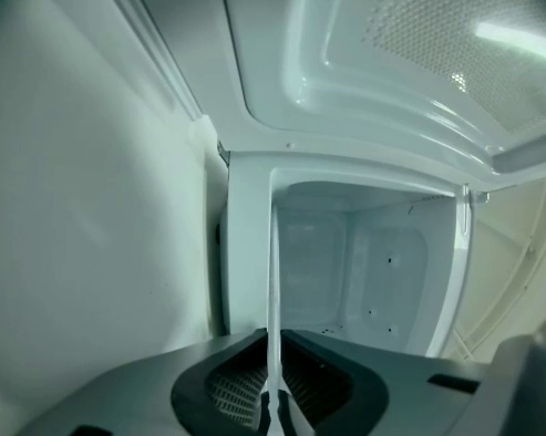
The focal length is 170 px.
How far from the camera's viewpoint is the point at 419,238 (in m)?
0.158

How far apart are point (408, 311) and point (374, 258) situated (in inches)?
4.67

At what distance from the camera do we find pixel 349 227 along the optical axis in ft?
1.119

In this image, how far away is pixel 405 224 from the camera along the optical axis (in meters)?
0.181

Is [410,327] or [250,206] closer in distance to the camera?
[250,206]

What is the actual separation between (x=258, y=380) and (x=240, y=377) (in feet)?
0.081

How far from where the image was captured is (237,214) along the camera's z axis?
0.346ft

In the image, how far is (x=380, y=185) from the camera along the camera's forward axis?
12.1 cm

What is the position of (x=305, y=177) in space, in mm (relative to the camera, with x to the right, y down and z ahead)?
(25, -32, 129)

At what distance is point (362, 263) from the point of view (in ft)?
0.990

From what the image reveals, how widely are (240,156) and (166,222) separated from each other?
6.1 cm

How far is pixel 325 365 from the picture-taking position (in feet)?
0.176

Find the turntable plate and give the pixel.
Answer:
(276,292)

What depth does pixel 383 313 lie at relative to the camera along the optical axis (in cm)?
21.8

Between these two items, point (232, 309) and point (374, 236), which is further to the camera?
point (374, 236)

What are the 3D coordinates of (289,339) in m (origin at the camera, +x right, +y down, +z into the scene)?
(0.010, 0.070, 0.080)

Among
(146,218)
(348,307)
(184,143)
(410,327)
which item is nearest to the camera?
(146,218)

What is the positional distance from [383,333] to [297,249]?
234 mm
